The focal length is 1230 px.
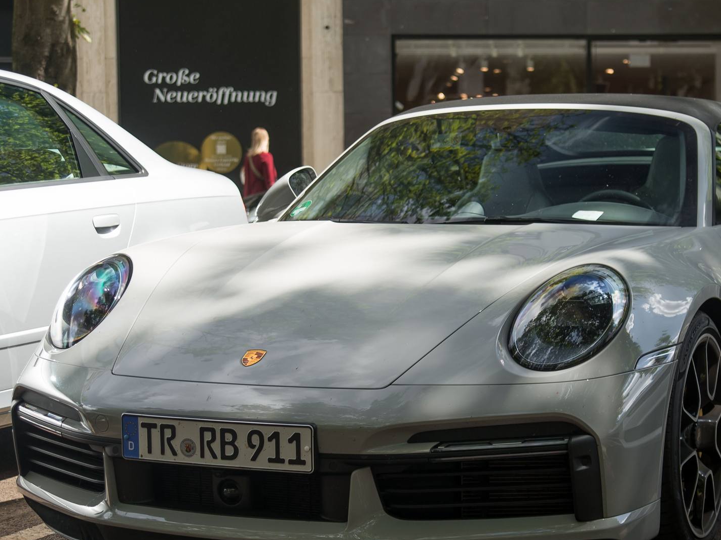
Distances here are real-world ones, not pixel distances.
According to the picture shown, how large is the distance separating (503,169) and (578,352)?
47.1 inches

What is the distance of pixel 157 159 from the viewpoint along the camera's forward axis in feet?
18.1

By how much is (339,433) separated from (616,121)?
1.88 metres

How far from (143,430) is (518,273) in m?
1.10

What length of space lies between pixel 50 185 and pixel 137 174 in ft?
1.68

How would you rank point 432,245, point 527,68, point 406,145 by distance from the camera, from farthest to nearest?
point 527,68
point 406,145
point 432,245

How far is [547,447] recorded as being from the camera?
120 inches

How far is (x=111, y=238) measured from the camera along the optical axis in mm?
4985

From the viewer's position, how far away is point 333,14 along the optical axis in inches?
640

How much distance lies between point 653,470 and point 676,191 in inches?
46.2

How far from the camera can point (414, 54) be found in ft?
53.9

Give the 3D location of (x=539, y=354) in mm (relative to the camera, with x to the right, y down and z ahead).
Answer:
(462, 216, 3150)

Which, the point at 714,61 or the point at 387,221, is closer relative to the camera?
the point at 387,221

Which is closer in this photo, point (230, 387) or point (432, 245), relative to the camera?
point (230, 387)

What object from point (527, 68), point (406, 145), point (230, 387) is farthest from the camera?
point (527, 68)

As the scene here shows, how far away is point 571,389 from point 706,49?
47.2ft

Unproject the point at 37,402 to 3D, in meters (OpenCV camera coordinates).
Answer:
(-0.91, 0.37, 3.50)

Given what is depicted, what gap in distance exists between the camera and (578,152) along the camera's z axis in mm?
4213

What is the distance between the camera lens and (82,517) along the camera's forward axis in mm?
3321

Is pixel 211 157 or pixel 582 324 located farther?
pixel 211 157

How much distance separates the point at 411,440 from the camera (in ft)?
9.97

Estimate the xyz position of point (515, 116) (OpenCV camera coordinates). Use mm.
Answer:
(570, -566, 4509)

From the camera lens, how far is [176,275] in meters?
3.79
